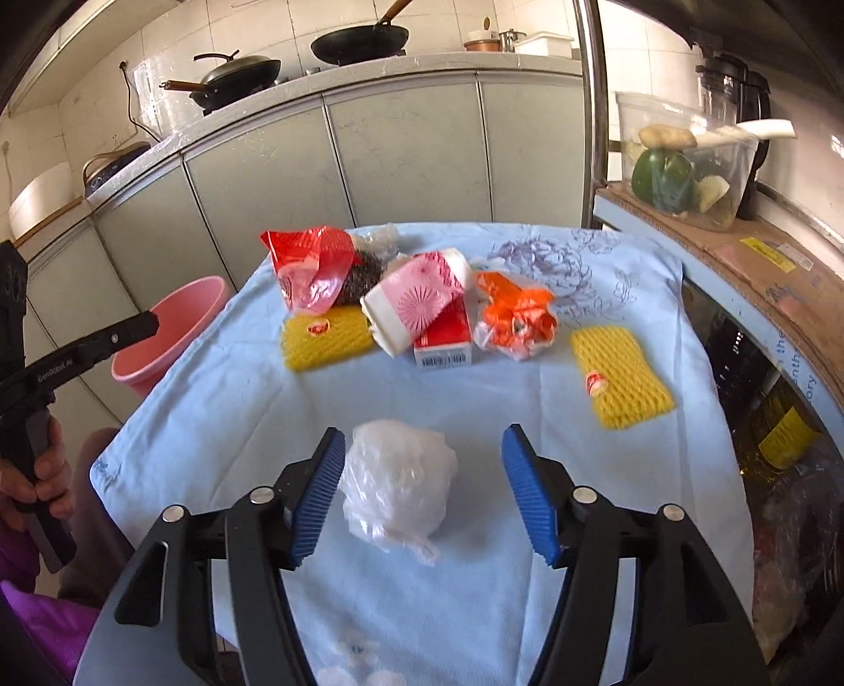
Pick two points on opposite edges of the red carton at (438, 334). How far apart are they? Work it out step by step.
Physical span ~ 3.7 cm
Edges: (419, 337), (470, 330)
Span in pixels = sqrt((470 - 419)**2 + (337 - 330)**2) = 51 px
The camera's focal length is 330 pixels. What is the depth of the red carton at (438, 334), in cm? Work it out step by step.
Depth = focal length * physical span / span in pixels = 330 * 3.7 / 51 = 23.9 cm
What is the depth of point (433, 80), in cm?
60.3
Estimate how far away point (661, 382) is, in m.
0.181
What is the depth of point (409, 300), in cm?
22.8
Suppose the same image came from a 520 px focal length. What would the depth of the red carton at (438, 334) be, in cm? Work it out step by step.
Depth = focal length * physical span / span in pixels = 520 * 3.7 / 51 = 37.7 cm
